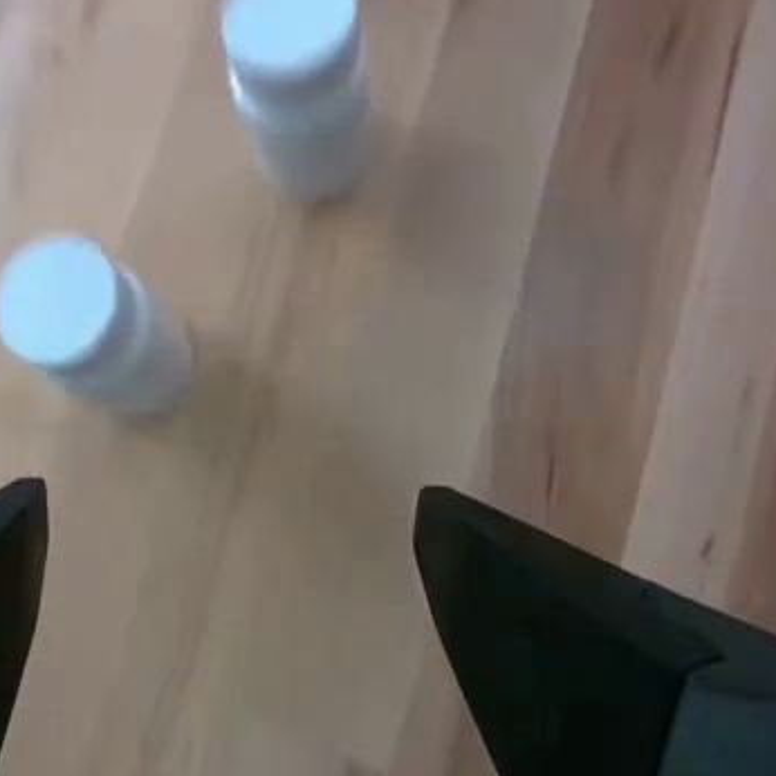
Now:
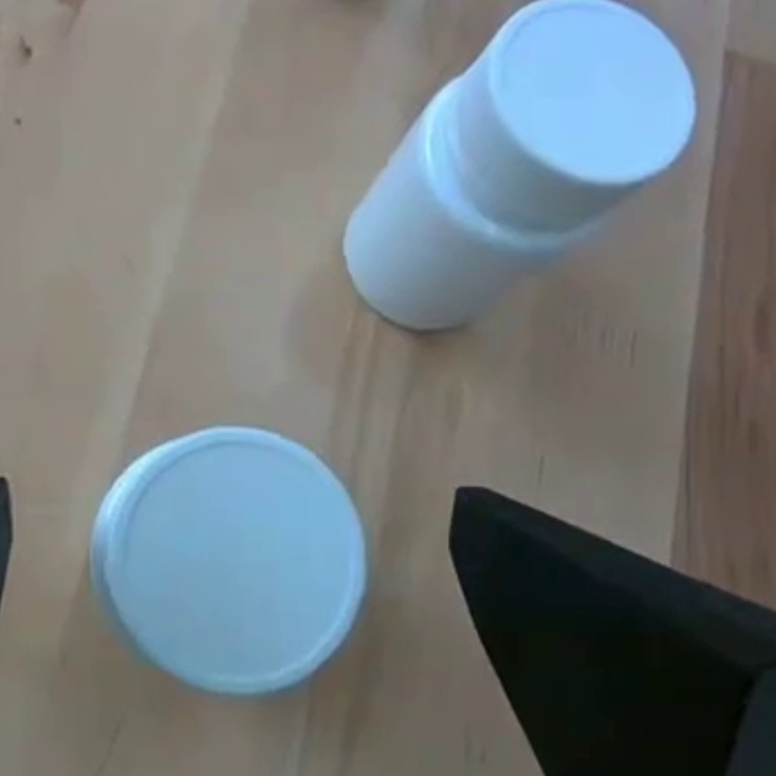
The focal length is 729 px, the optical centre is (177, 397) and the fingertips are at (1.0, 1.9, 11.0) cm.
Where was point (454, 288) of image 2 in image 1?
[296, 167]
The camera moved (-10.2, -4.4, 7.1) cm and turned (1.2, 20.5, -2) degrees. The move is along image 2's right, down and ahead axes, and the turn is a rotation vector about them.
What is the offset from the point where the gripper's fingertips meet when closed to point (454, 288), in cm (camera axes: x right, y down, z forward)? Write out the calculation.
Match in image 1: (296, 167)
Lens distortion: small
Without the rotation = (296, 167) rotated by (-1.2, -20.5, 2) degrees = (40, 183)
Disparity in x = 40 - 454 = -414 px
Pixels from centre = 40 - 177 = -137 px
Depth = (focal length * move right - pixels from centre * move ahead) / disparity = (729 * (-10.2) - (-137) * 7.1) / (-414) = (-7435.8 - (-972.7)) / (-414) = -6463.1 / (-414) = 15.6 cm
Right of the camera = (x - centre x) * depth / focal length = (454 - 177) * 15.6 / 729 = 5.9 cm
Down from the camera = (y - centre y) * depth / focal length = (288 - 397) * 15.6 / 729 = -2.3 cm
From the fingertips = (right, down, depth) - fingertips = (5.9, -2.3, 15.6) - (1.0, 1.9, 11.0) = (4.9, -4.2, 4.6) cm
Between the fingers? no
